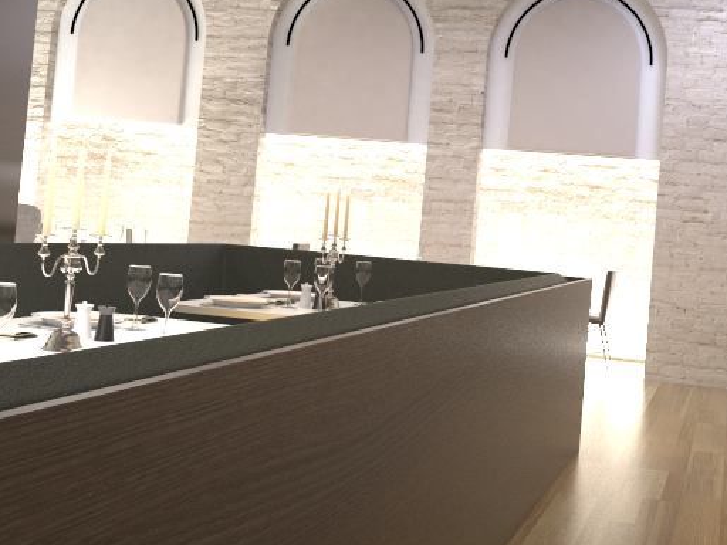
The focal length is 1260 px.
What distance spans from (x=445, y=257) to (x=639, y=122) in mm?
2137

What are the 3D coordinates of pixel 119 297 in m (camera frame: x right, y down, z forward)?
(-1.20, 0.12, 6.41)

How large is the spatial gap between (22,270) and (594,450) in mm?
3408

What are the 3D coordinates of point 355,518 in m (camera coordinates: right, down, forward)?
(-0.01, 0.55, 2.90)

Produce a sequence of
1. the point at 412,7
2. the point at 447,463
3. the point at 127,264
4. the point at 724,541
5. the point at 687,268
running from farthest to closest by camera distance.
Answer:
the point at 412,7
the point at 687,268
the point at 127,264
the point at 724,541
the point at 447,463

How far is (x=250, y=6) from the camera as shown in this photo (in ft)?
39.2

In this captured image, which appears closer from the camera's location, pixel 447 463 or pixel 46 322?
pixel 447 463

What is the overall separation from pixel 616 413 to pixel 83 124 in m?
7.68

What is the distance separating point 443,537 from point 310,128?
835 cm

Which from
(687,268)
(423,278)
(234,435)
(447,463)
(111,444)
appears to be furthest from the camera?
(687,268)

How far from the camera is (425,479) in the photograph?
3.53m

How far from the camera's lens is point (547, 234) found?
41.5 feet

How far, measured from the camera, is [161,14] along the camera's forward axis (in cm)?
1229

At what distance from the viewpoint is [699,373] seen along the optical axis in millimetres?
10808

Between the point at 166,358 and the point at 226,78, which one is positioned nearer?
the point at 166,358

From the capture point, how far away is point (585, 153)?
36.6 feet

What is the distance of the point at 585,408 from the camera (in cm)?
894

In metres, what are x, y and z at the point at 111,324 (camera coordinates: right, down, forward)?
(-0.82, 0.16, 4.23)

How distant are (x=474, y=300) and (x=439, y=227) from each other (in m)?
6.88

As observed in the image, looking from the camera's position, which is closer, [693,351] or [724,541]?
[724,541]

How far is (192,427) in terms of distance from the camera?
6.50 feet

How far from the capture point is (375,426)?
299 cm

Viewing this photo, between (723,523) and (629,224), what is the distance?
278 inches
